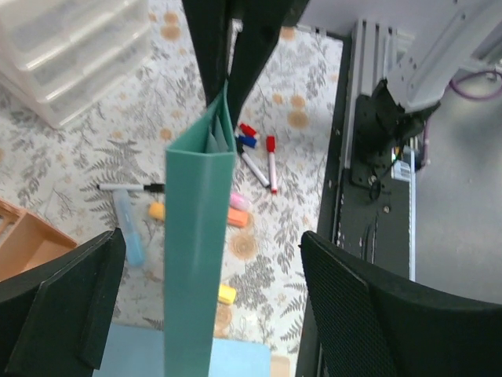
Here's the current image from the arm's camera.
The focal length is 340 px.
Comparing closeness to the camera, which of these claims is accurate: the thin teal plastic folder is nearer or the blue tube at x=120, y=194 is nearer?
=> the thin teal plastic folder is nearer
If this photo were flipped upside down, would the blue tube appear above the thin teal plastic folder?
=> no
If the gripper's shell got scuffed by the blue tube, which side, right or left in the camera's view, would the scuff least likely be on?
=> right
